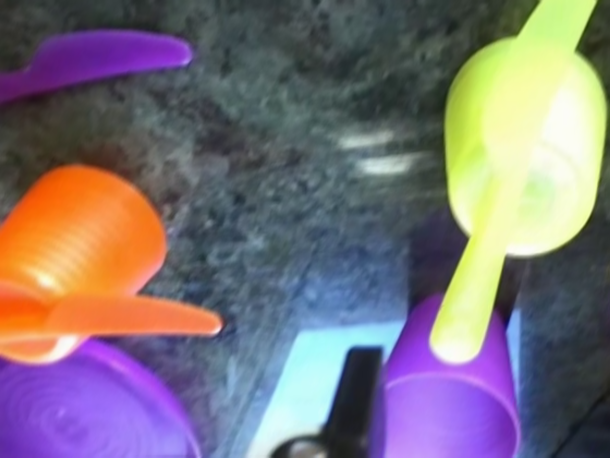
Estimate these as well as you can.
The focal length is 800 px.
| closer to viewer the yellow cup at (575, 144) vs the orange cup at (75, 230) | yellow cup |
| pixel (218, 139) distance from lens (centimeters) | 41.9 |
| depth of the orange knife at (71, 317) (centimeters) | 37.7 |
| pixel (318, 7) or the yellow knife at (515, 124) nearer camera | yellow knife at (515, 124) |
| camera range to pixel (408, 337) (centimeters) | 39.8 |
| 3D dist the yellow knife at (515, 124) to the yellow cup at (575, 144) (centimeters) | 2.7 |
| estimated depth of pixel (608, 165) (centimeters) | 37.3 |
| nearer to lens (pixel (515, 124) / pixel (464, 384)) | pixel (515, 124) |
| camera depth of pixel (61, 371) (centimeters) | 51.7 |
